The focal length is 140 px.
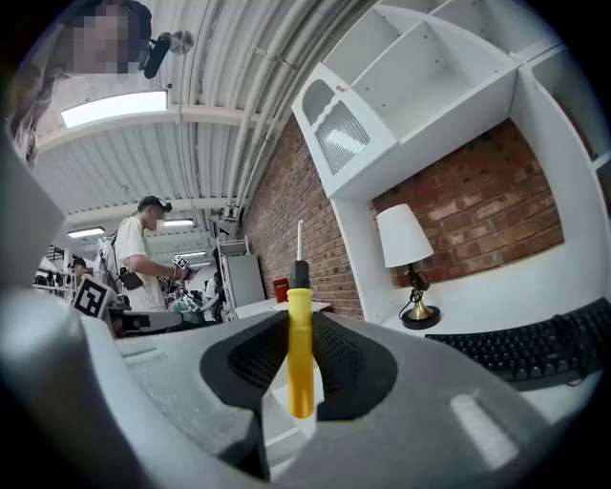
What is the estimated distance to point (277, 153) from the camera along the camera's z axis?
1.54 m

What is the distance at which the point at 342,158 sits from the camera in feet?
1.48

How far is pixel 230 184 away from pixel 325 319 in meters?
2.40

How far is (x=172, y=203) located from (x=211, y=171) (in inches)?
46.38

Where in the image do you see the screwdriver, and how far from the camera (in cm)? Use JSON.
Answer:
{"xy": [301, 334], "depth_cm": 9.9}

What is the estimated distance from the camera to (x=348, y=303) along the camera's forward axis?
2.947 feet

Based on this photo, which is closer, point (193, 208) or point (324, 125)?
point (324, 125)

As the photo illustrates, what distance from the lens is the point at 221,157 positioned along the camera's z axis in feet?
6.06

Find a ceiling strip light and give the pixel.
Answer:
[118, 107]

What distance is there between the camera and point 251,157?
1.60 m

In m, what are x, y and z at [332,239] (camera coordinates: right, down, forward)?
(0.206, -0.024, 0.975)

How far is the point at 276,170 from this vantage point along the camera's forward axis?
1593 mm

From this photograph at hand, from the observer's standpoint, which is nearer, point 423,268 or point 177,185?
point 423,268

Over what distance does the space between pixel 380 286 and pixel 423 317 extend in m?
0.20

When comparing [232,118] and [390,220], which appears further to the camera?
[232,118]

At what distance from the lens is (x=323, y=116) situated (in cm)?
47.4

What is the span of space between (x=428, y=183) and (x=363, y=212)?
1.013 ft

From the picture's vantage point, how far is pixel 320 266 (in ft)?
3.65

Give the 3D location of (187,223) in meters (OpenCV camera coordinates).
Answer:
(-2.465, -0.402, 2.604)
